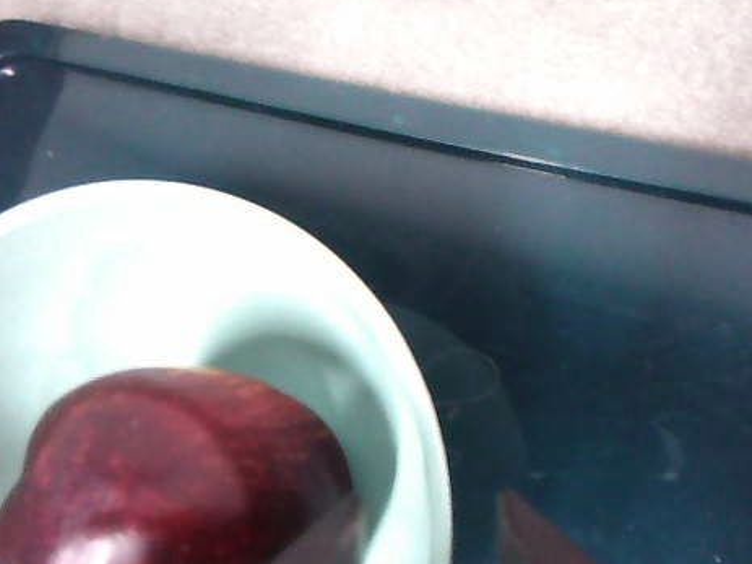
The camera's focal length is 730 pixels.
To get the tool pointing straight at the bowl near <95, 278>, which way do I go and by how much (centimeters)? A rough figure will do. left by 7; up by 3
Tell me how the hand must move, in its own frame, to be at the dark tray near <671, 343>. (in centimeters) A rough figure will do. right by 5; up by 1; forward by 5
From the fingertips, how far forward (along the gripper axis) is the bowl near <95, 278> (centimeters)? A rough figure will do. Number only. 4
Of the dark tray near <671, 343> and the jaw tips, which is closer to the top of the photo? the dark tray near <671, 343>
